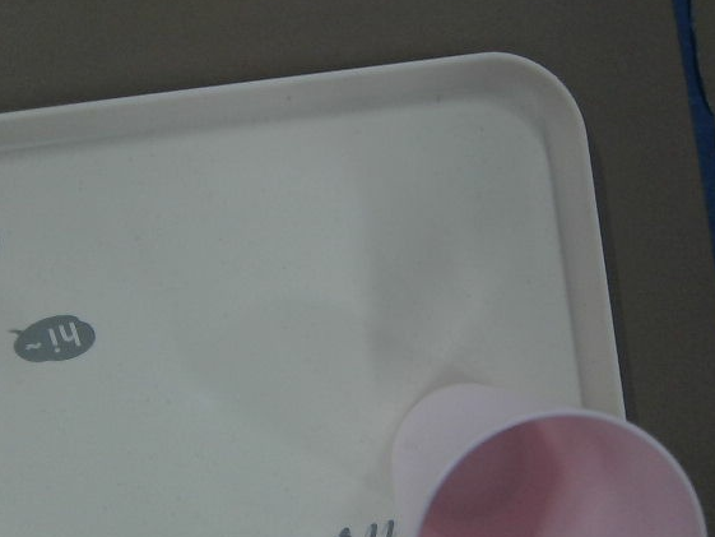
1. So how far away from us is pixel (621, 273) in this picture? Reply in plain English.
Its depth is about 23.9 centimeters.
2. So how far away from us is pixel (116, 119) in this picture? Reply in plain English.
Its depth is about 21.1 centimeters.
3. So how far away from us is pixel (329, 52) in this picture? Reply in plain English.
Its depth is about 22.6 centimeters.
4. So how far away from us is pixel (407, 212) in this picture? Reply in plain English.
Its depth is about 22.8 centimeters.
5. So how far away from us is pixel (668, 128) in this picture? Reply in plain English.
Its depth is about 24.1 centimeters.
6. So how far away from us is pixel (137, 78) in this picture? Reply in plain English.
Its depth is about 21.8 centimeters.
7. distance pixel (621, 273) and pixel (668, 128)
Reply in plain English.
Close to 6.2 centimeters.
